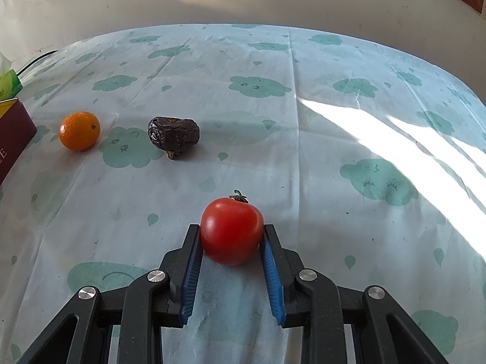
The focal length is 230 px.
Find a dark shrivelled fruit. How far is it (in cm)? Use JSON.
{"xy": [174, 135], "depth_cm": 15.4}
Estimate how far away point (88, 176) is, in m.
0.164
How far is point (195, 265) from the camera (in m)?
0.092
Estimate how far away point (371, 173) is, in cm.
15.5
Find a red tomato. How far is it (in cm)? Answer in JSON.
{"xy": [232, 231], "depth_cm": 10.3}
